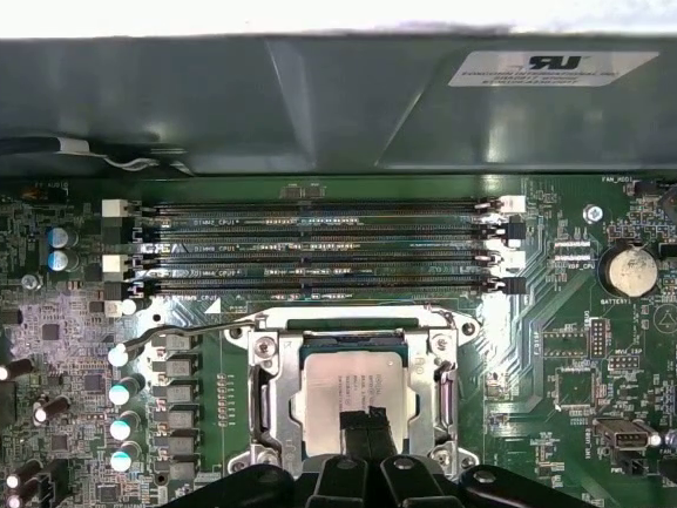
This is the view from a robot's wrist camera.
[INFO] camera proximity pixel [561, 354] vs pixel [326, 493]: Pixel [326, 493].
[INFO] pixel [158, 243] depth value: 0.184 m.
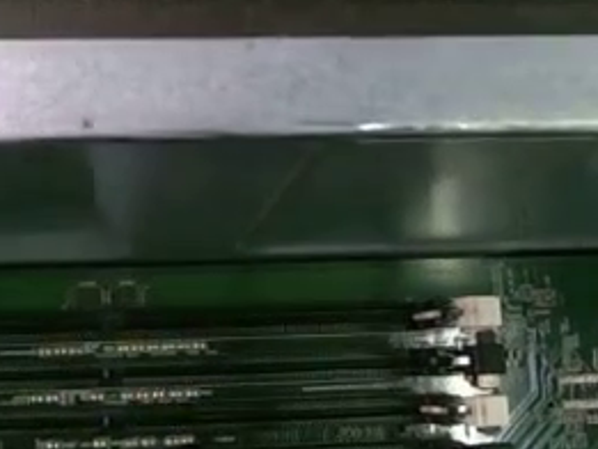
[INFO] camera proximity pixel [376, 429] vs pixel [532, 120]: Pixel [532, 120].
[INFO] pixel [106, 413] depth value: 0.195 m.
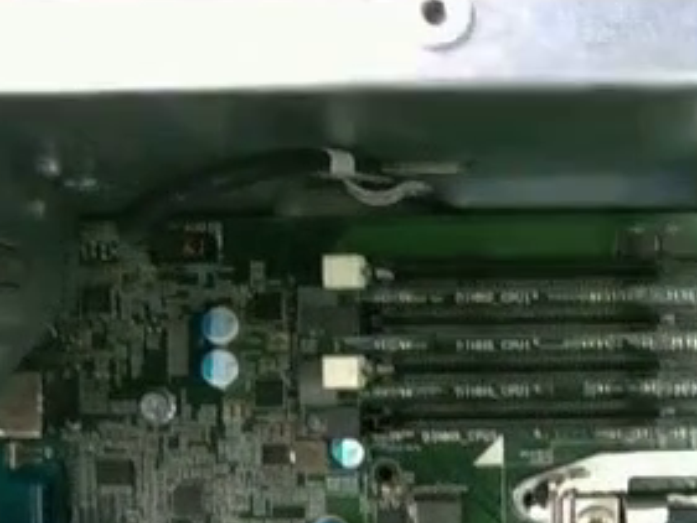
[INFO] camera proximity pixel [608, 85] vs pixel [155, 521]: Pixel [608, 85].
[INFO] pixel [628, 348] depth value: 0.213 m.
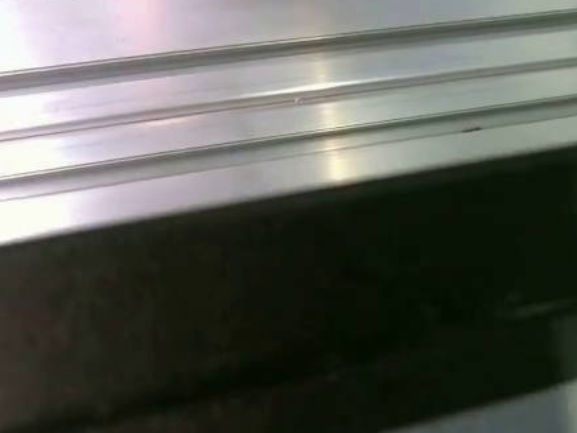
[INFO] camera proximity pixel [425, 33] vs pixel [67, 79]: Pixel [67, 79].
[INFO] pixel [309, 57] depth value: 0.221 m.
